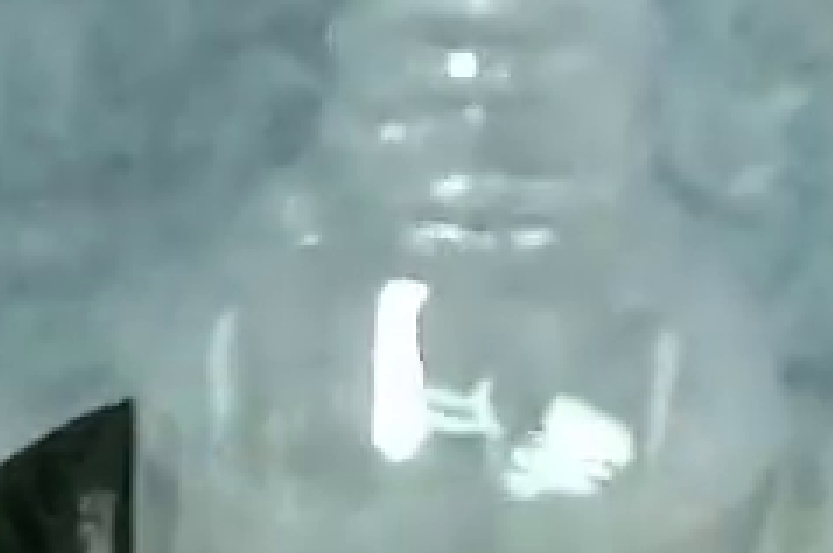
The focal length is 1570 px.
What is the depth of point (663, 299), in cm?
11.4
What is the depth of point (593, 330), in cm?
11.4
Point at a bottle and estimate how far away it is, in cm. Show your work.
Location: (460, 470)
Endpoints: (142, 450), (786, 461)
Size in pixels = sqrt((786 - 142)**2 + (461 - 450)**2) = 644 px
Actual size ~ 5.0 cm
Distance from the camera = focal length * actual size / size in pixels = 1570 * 5.0 / 644 = 12.2 cm
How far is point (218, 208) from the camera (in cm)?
11.8
